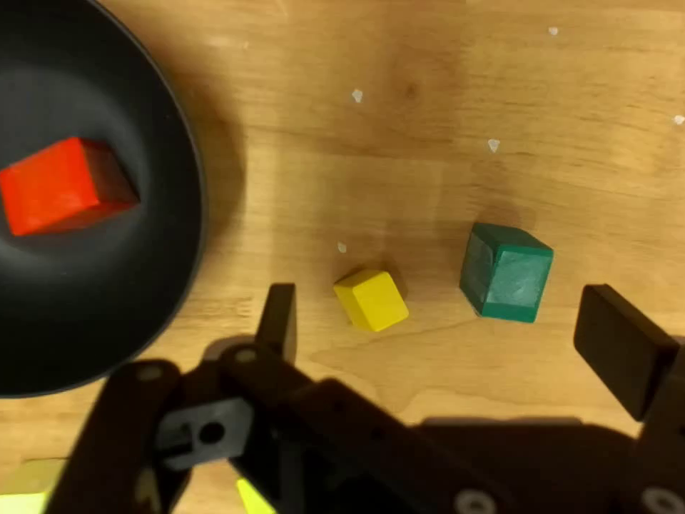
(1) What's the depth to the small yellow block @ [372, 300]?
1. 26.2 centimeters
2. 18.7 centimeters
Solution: 1
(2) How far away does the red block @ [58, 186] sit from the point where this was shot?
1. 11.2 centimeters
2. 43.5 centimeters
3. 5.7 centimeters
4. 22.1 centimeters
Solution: 4
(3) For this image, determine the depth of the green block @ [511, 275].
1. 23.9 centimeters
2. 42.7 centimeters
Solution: 1
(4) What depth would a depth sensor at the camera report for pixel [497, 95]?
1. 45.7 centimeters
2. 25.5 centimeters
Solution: 2
